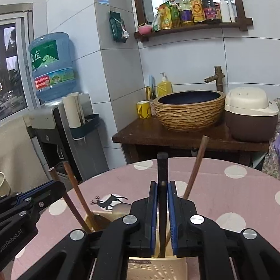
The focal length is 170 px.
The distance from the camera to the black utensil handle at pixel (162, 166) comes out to 12 centimetres.
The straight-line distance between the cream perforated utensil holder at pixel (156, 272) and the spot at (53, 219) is 38 centimetres.
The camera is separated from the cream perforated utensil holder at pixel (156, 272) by 17 centimetres.
